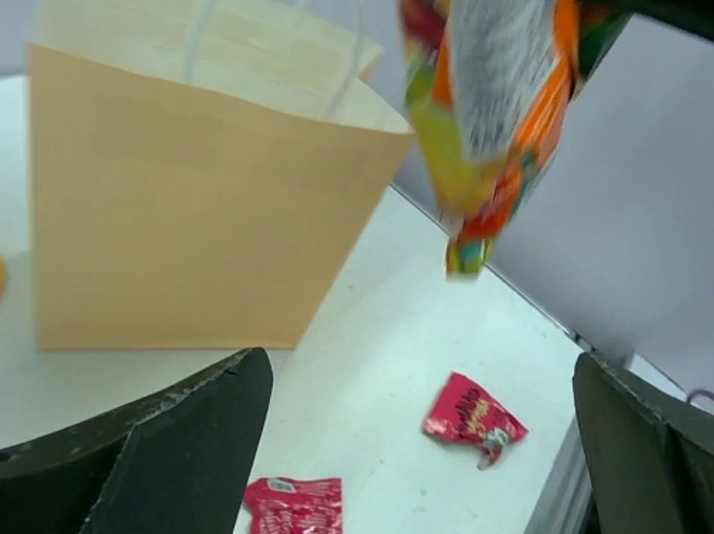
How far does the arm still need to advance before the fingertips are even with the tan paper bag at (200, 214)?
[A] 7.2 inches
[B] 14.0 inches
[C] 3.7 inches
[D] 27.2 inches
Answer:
A
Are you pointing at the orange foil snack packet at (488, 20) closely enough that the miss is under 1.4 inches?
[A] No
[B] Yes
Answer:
A
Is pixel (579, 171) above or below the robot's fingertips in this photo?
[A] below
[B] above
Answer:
B
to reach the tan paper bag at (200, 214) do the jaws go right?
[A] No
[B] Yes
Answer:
A
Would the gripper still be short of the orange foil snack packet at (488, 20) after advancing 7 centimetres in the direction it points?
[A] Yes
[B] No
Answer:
B
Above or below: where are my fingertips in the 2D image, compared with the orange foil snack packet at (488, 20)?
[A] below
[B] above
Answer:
A
